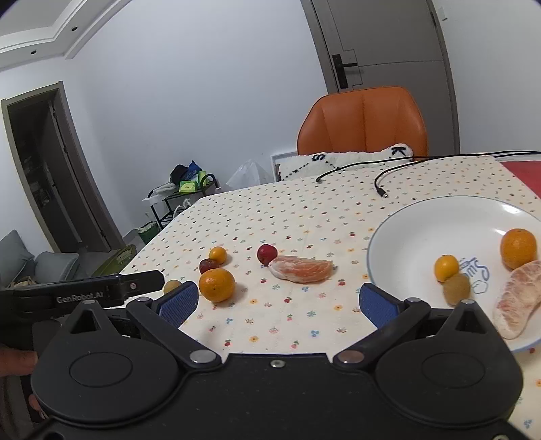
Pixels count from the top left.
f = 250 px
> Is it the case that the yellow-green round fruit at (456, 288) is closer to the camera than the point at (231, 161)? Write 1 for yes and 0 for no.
1
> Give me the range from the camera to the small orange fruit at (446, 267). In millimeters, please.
179 millimeters
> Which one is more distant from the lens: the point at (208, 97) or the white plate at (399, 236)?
the point at (208, 97)
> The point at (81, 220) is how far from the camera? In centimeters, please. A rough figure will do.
239 centimeters
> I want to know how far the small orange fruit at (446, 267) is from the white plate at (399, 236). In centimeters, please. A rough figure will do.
7 centimeters
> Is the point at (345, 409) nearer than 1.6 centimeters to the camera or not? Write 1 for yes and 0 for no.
0
